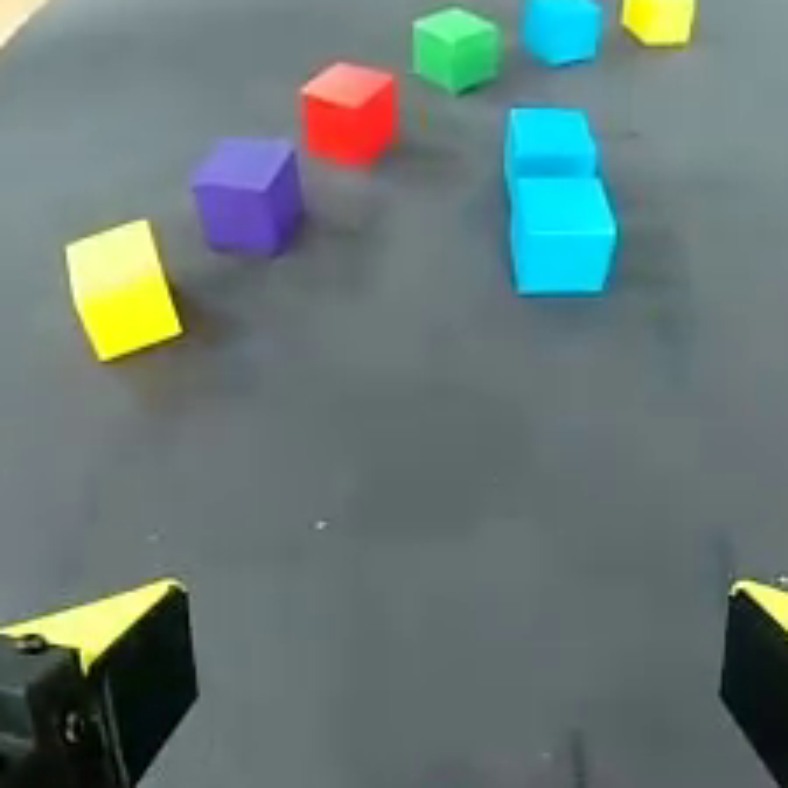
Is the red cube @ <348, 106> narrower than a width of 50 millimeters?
yes

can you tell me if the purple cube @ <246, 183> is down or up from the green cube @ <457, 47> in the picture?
down

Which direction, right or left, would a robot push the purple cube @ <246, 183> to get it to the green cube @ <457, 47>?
right

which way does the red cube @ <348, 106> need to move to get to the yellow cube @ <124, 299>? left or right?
left

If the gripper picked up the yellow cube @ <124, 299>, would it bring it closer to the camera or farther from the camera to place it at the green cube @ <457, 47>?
farther

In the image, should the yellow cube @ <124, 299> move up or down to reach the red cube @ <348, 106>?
up

